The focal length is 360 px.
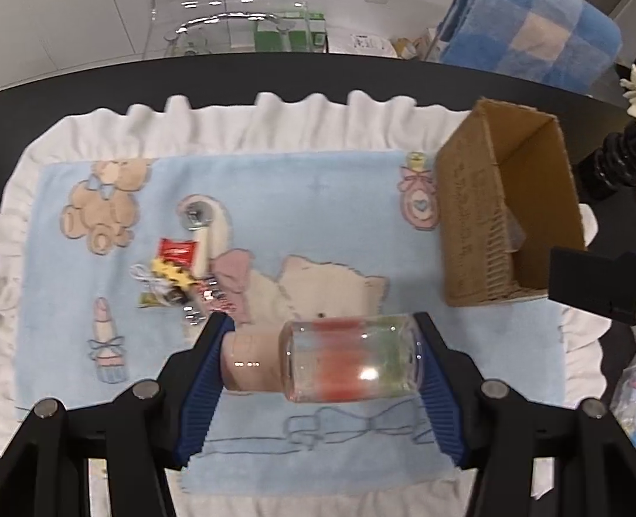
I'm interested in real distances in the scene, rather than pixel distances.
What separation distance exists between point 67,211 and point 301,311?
1.065ft

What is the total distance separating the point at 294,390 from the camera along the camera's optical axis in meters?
0.104

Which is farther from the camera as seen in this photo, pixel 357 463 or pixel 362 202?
pixel 362 202

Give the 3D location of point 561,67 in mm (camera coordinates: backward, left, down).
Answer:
(-615, -581, -435)

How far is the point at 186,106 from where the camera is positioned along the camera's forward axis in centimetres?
40.8

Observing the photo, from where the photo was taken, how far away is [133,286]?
373 mm

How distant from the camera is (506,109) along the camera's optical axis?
319 mm

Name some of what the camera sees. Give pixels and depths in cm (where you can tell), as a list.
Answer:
- blue blanket (313, 190): 42.2 cm
- clear glass jar (352, 358)

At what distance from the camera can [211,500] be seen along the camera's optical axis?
32.4 centimetres

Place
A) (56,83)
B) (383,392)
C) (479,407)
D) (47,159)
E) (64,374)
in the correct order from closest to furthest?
(479,407)
(383,392)
(64,374)
(47,159)
(56,83)

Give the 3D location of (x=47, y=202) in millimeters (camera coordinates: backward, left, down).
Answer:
(-376, 361, -65)

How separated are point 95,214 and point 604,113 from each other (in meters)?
0.936

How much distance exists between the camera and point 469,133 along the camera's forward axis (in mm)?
340

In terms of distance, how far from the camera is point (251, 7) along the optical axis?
85.7cm

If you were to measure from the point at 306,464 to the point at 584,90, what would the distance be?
972 mm

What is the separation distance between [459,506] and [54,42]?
189.5 cm

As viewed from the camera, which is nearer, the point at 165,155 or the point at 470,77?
the point at 165,155

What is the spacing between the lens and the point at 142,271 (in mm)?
377
